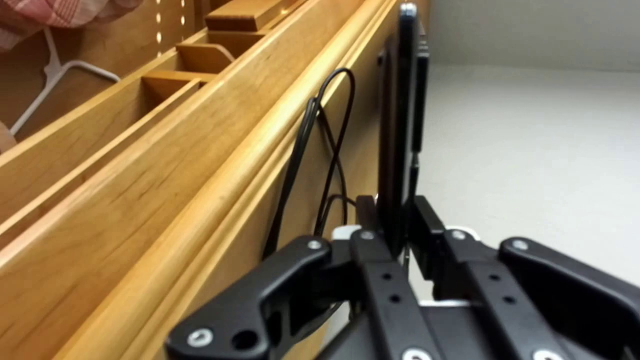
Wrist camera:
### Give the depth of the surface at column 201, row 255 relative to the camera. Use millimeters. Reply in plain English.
Around 167 millimetres.

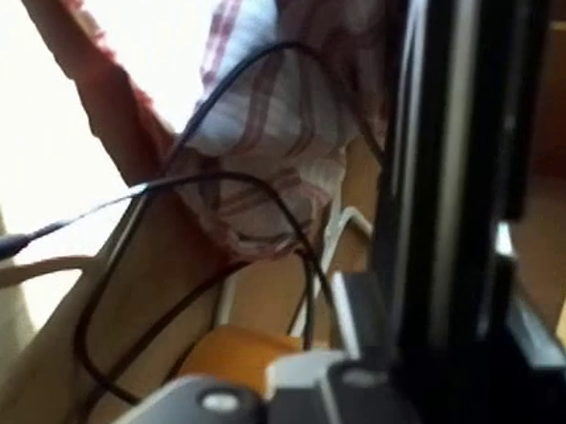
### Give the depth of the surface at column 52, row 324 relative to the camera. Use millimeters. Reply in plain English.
Around 330 millimetres.

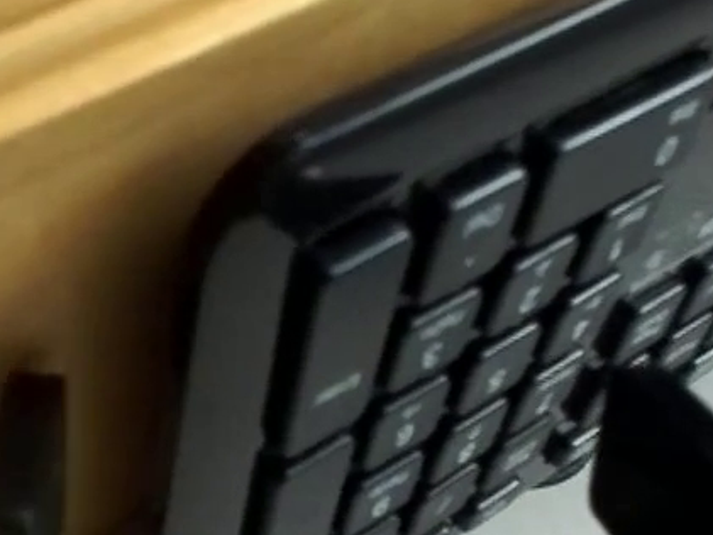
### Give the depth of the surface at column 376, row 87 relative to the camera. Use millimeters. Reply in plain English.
Around 148 millimetres.

